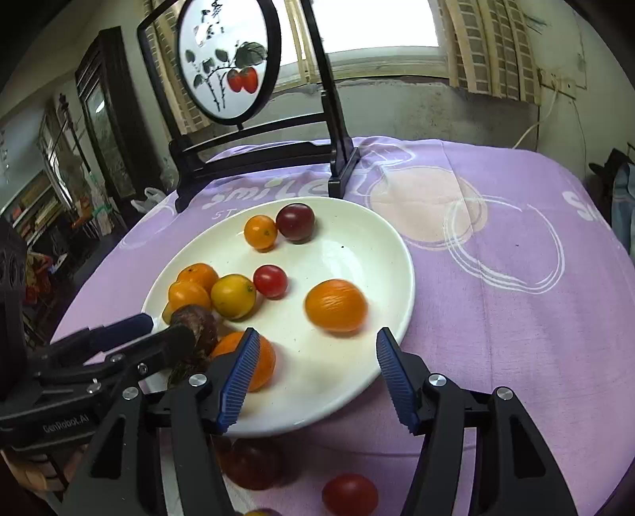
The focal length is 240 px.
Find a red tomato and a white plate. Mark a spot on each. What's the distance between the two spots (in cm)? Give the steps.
Red tomato: pixel (270, 278), depth ≈ 20.4 cm
White plate: pixel (322, 370), depth ≈ 15.9 cm
Gap across the image ≈ 7.6 cm
Depth gap = 20.4 - 15.9 = 4.5 cm
Total distance = √(gap across the image² + depth gap²) = √(7.6² + 4.5²) = 8.8 cm
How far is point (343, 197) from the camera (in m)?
0.323
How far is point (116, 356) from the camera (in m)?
0.079
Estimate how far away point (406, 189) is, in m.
0.290
